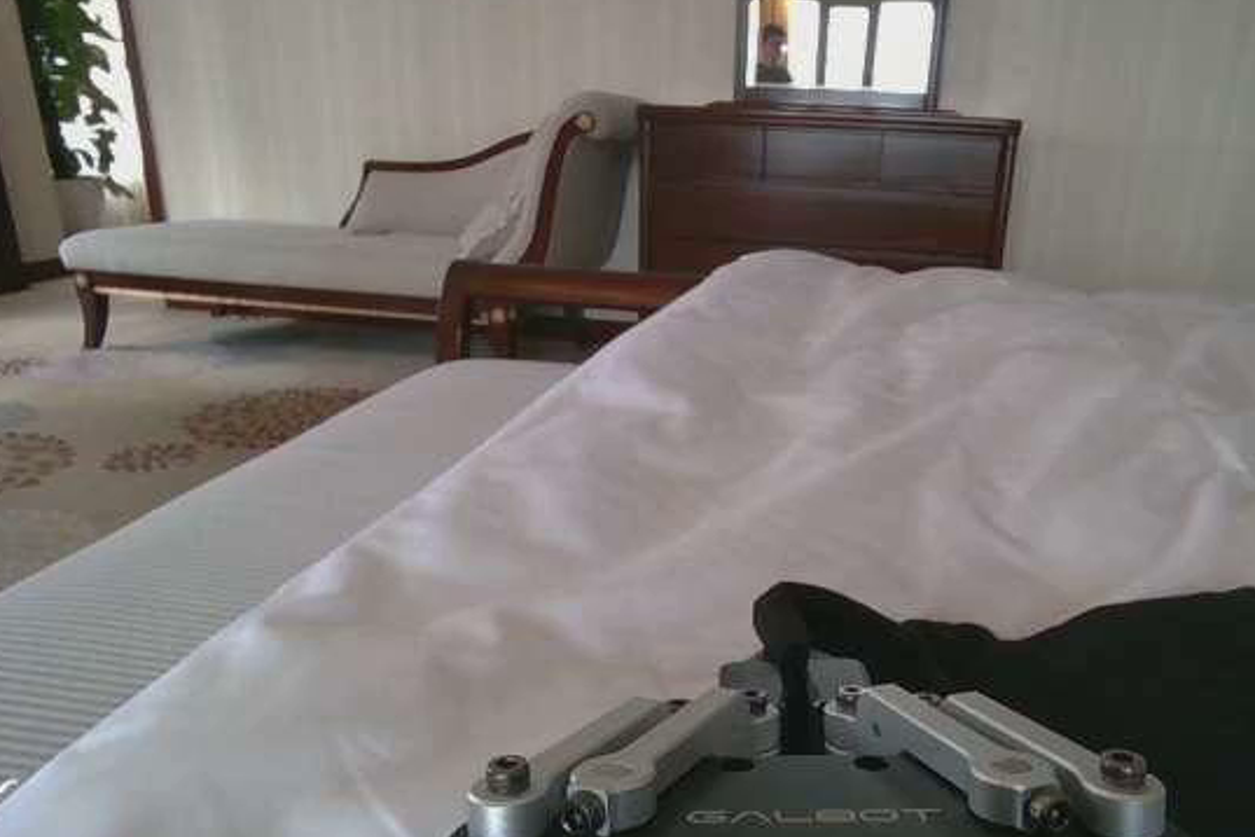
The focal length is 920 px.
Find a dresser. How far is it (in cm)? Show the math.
Pixel: (905, 190)
Edges: (641, 188), (1010, 188)
Span in pixels = 1010 − 641 = 369 px
True span ≈ 114.5 cm
Depth = focal length × true span ÷ span in pixels = 920 × 114.5 ÷ 369 = 285.5 cm
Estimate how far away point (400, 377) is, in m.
3.00
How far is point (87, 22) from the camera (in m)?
4.12
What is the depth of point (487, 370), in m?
1.46
